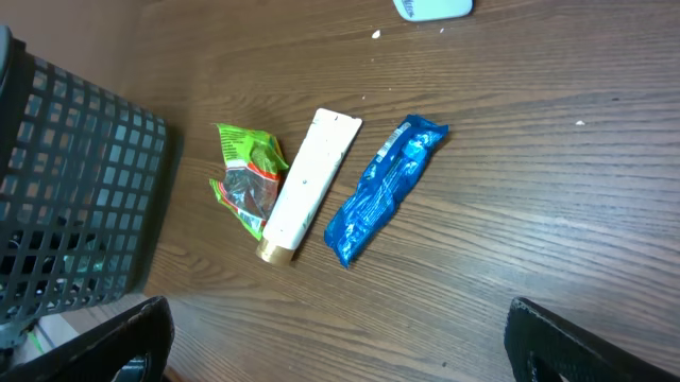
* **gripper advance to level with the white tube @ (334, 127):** 37.4cm
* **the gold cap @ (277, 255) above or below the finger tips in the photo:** above
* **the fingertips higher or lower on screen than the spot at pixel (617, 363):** higher
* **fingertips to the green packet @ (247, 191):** 41.4cm
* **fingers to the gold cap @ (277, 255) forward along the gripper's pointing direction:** 29.1cm
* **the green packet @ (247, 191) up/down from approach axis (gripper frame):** 13.4cm down
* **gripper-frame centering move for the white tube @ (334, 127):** 0.6cm left, 4.3cm down
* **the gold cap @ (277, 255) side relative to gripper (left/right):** left
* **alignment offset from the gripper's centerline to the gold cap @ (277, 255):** 7.7cm left, 18.6cm down
